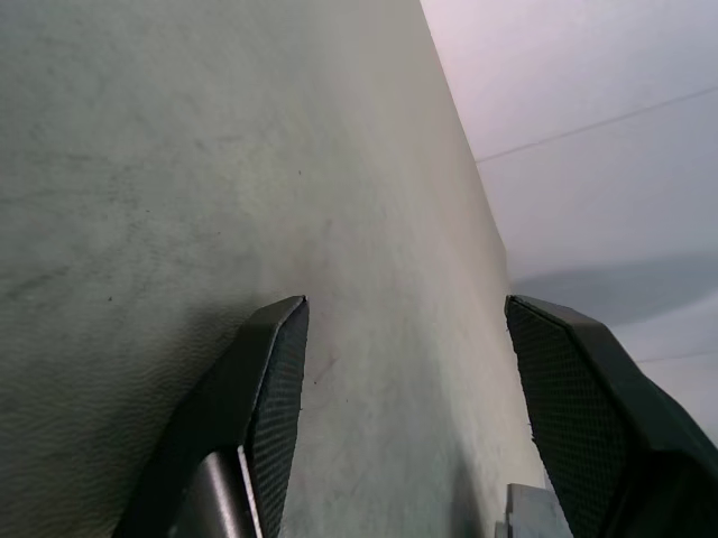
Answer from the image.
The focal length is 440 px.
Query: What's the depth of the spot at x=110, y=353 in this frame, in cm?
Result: About 7.1 cm.
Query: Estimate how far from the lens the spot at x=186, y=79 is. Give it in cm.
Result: About 10.0 cm.
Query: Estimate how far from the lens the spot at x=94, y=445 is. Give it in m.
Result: About 0.066 m.
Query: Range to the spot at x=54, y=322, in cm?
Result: About 6.5 cm.
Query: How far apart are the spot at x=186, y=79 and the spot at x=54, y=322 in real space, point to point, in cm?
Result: About 6.3 cm.
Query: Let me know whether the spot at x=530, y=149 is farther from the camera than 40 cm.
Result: Yes.
